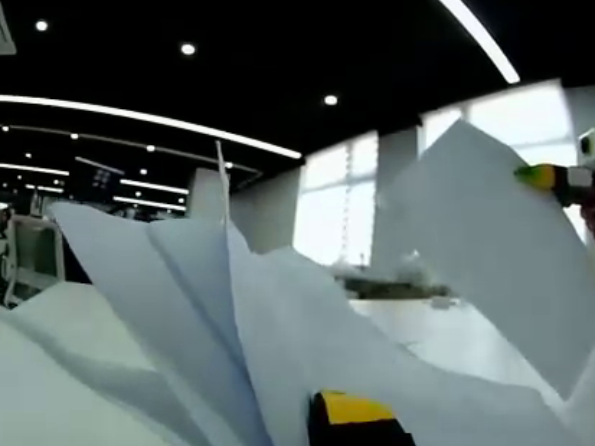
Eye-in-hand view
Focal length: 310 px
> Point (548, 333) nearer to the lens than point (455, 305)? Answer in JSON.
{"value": true}
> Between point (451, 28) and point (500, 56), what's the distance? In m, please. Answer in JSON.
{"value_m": 0.56}
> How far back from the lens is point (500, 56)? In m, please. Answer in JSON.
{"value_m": 1.70}
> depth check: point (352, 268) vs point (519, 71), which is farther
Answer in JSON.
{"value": "point (352, 268)"}
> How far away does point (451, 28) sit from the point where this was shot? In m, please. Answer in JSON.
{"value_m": 2.00}
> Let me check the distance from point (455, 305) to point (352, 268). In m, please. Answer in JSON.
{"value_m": 2.25}
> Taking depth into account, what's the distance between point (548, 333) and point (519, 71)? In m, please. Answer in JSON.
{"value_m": 3.19}
